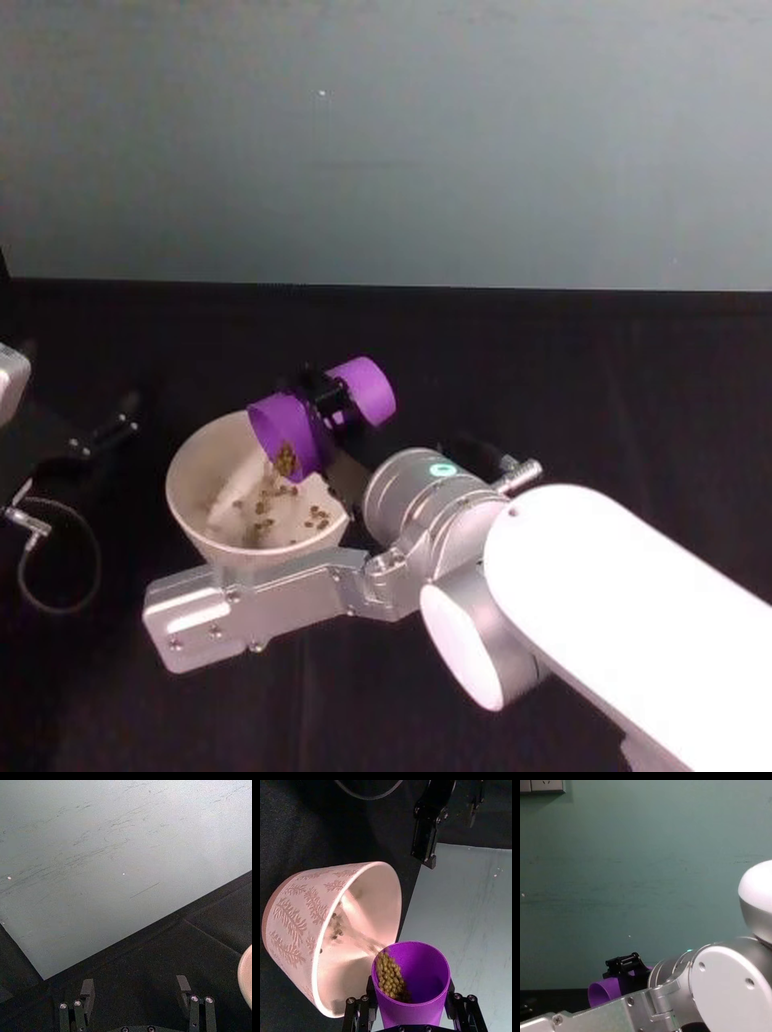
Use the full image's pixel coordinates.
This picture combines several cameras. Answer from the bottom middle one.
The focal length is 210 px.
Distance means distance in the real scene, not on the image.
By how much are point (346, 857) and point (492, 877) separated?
642mm

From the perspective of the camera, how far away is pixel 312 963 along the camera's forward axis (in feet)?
0.414

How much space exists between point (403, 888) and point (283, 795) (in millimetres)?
308

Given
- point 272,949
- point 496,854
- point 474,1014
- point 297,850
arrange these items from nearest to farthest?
point 474,1014 → point 272,949 → point 297,850 → point 496,854

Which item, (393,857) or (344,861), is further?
(393,857)

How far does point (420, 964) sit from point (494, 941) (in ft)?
2.052

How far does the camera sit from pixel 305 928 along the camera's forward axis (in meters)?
0.134

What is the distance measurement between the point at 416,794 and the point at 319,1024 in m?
0.420

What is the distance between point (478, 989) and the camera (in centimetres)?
66.9

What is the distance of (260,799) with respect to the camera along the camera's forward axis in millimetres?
149

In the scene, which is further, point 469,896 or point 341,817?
point 469,896

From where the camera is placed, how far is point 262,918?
0.571ft

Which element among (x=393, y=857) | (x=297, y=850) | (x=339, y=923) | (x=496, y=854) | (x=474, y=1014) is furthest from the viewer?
(x=496, y=854)

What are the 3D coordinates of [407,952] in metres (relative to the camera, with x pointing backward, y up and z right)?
(-0.160, -0.036, 0.017)

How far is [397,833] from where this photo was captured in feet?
1.170

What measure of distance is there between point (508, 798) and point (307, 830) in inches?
26.22

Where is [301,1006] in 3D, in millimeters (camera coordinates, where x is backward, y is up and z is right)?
(-248, -120, -100)

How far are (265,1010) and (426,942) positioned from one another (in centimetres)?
62.2

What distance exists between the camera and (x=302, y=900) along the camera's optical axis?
5.77 inches

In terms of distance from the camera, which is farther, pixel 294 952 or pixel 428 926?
pixel 428 926

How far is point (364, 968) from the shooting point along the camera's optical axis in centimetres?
23.0

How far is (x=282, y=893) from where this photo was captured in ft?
0.551

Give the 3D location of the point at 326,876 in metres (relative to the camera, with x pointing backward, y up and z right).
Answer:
(-0.155, 0.022, -0.044)
